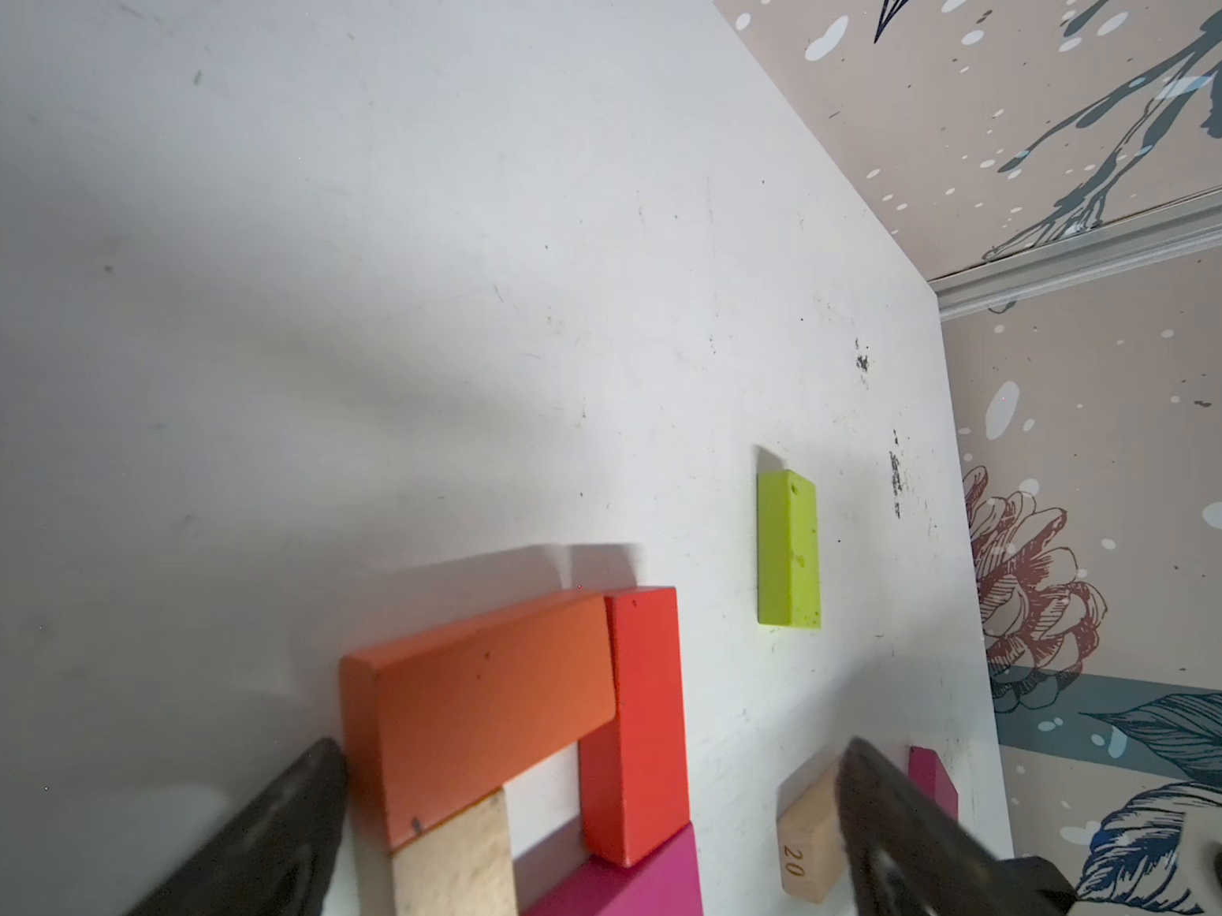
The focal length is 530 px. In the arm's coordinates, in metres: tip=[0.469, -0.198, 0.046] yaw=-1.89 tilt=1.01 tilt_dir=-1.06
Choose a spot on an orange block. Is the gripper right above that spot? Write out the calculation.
Orange block: pixel (465, 701)
Spot straight below the gripper: (513, 740)
Offset right in the picture ≈ -0.012 m
Offset up in the picture ≈ 0.009 m
Picture right, in the arm's axes = (cos(yaw), sin(yaw)) = (cos(-1.89), sin(-1.89)) = (-0.314, -0.949)
Picture up, in the arm's axes = (-sin(yaw), cos(yaw)) = (0.949, -0.314)
Move = offset right × picture right + offset up × picture up = -0.012 × (-0.314, -0.949) + 0.009 × (0.949, -0.314) = (0.012, 0.009) m
New position = tip + move = (0.469, -0.198) + (0.012, 0.009) = (0.481, -0.189) m
Distance to move = √(0.012² + 0.009²) = 0.015 m
Lined up (within 0.02 m)? 0.015 < 0.02, so yes
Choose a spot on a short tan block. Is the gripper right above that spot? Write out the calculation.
Short tan block: pixel (812, 855)
Spot straight below the gripper: (513, 740)
Offset right in the picture ≈ 0.149 m
Offset up in the picture ≈ -0.066 m
Picture right, in the arm's axes = (cos(yaw), sin(yaw)) = (cos(-1.89), sin(-1.89)) = (-0.314, -0.949)
Picture up, in the arm's axes = (-sin(yaw), cos(yaw)) = (0.949, -0.314)
Move = offset right × picture right + offset up × picture up = 0.149 × (-0.314, -0.949) + (-0.066) × (0.949, -0.314) = (-0.109, -0.121) m
New position = tip + move = (0.469, -0.198) + (-0.109, -0.121) = (0.360, -0.319) m
Distance to move = √((-0.109)² + (-0.121)²) = 0.163 m
Lined up (within 0.02 m)? 0.163 ≥ 0.02, so no
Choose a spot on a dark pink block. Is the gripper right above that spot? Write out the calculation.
Dark pink block: pixel (638, 904)
Spot straight below the gripper: (513, 740)
Offset right in the picture ≈ 0.041 m
Offset up in the picture ≈ -0.042 m
Picture right, in the arm's axes = (cos(yaw), sin(yaw)) = (cos(-1.89), sin(-1.89)) = (-0.314, -0.949)
Picture up, in the arm's axes = (-sin(yaw), cos(yaw)) = (0.949, -0.314)
Move = offset right × picture right + offset up × picture up = 0.041 × (-0.314, -0.949) + (-0.042) × (0.949, -0.314) = (-0.053, -0.026) m
New position = tip + move = (0.469, -0.198) + (-0.053, -0.026) = (0.416, -0.224) m
Distance to move = √((-0.053)² + (-0.026)²) = 0.059 m
Lined up (within 0.02 m)? 0.059 ≥ 0.02, so no
